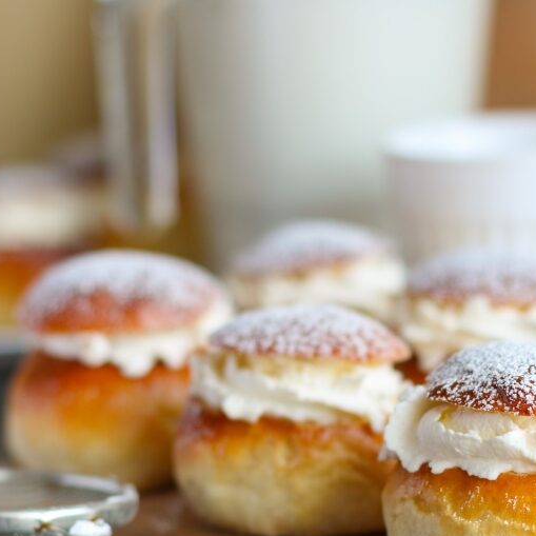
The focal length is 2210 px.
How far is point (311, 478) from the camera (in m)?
0.636
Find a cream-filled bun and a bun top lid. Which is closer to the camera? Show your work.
Cream-filled bun: at (523, 478), depth ≈ 57.9 cm
Bun top lid: at (120, 294), depth ≈ 69.9 cm
Comparison: 57.9 < 69.9
Closer to the camera: cream-filled bun
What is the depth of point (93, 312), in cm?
69.5
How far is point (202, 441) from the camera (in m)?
0.646
